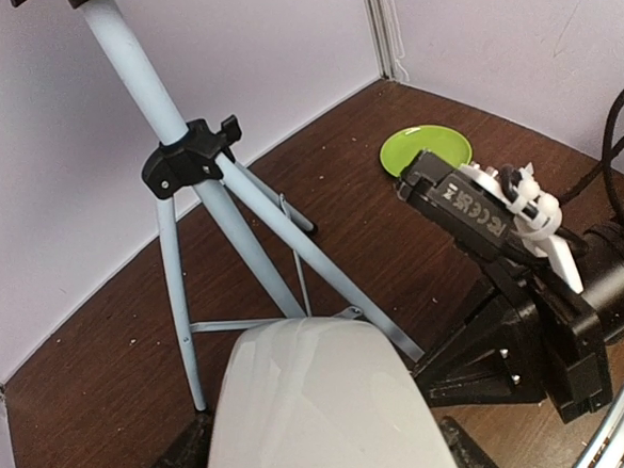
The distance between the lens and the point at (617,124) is 43.7 cm.
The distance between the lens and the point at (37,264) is 53.0 cm.
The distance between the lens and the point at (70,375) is 49.1 cm.
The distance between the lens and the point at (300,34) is 65.8 cm.
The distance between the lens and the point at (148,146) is 58.6 cm.
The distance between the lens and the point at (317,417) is 7.8 cm.
